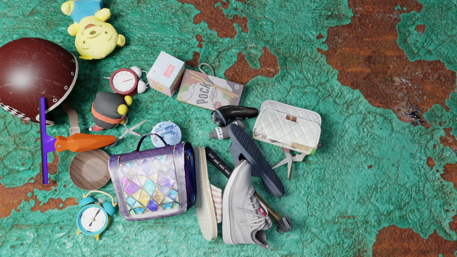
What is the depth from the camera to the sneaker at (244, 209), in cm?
86.4
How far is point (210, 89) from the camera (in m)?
1.00
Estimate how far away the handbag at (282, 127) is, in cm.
98.5
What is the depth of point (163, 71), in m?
0.95
